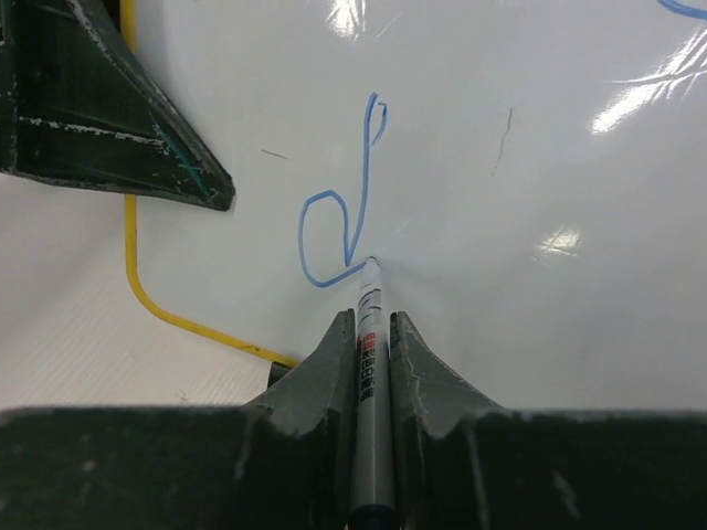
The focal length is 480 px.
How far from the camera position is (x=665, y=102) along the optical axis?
0.520ft

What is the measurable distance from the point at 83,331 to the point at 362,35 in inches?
9.01

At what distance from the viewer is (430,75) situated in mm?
178

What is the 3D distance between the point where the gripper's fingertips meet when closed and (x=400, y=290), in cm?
7.2

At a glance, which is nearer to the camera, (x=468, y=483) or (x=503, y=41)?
(x=468, y=483)

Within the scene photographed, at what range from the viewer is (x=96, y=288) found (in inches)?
11.66

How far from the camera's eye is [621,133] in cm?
16.7

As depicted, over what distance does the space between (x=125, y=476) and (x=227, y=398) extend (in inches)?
9.80

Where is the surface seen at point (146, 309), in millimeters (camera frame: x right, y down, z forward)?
(-122, 27, 290)

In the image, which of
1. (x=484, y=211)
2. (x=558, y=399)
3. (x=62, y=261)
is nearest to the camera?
(x=484, y=211)

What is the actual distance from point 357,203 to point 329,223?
0.66 inches

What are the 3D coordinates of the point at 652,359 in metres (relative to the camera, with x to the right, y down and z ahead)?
(0.128, 0.041, 0.197)

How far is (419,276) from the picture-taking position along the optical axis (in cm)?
21.4

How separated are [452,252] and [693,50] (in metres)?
0.110

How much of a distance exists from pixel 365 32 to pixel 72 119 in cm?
11.8

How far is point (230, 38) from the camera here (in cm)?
19.4

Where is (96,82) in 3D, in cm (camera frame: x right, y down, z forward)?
(-9.6, -6.9, 18.4)

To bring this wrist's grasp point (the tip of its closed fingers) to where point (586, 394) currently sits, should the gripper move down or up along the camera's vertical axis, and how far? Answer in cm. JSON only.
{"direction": "down", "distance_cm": 4.2}

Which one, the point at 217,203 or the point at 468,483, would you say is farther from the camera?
the point at 217,203

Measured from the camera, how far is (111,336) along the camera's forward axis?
0.283 meters

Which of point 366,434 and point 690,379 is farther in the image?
point 690,379

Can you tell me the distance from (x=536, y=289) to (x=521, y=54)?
94 mm

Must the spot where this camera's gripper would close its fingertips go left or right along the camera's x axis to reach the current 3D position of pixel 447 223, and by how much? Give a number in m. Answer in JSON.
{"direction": "right", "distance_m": 0.033}

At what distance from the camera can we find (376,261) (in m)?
0.213

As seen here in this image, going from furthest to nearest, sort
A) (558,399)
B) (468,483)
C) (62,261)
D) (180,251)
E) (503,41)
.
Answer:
(62,261), (180,251), (558,399), (503,41), (468,483)

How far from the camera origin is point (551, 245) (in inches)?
7.51

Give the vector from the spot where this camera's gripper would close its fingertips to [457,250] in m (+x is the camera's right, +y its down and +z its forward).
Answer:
(0.038, -0.024, 0.055)
